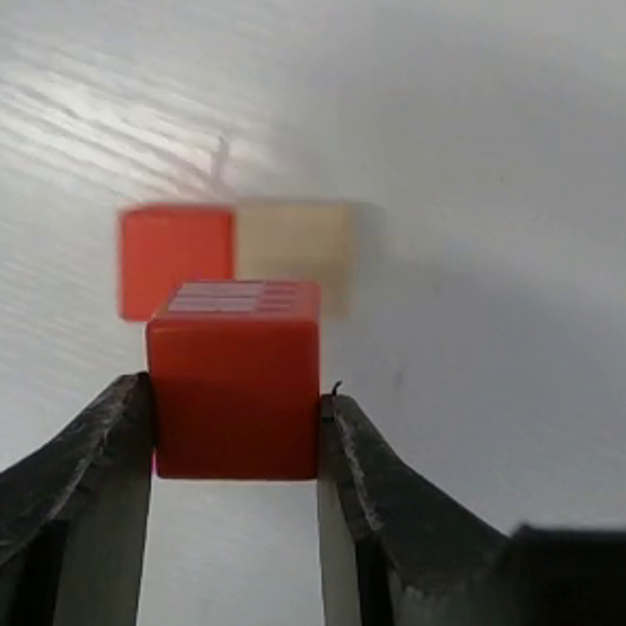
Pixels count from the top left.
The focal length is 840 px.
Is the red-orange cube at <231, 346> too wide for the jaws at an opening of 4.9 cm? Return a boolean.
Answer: false
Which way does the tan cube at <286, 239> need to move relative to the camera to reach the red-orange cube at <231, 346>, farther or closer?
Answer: closer
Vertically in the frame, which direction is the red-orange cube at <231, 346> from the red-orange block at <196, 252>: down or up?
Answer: down
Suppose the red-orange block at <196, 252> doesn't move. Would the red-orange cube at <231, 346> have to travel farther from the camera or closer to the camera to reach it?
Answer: farther
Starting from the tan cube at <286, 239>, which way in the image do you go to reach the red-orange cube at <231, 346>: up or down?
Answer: down
